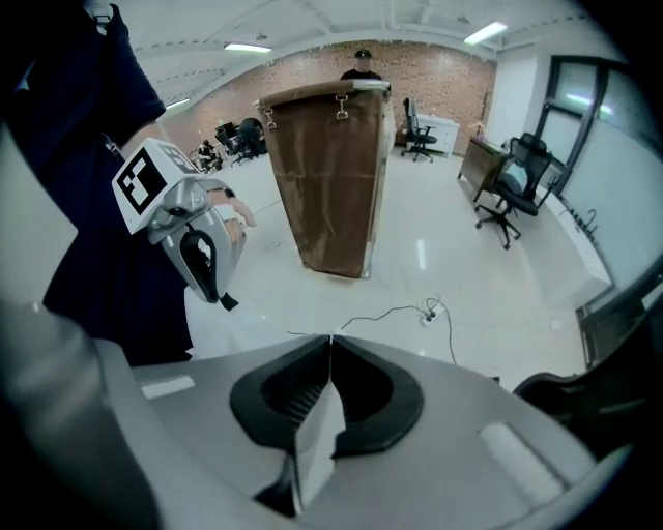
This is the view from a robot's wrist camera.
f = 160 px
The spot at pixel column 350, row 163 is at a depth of 17.1 inches.
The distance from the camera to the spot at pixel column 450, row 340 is 31.3 inches.
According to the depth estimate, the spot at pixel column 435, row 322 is 34.6 inches from the camera.
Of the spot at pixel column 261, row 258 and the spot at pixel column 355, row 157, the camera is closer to the spot at pixel column 355, row 157.
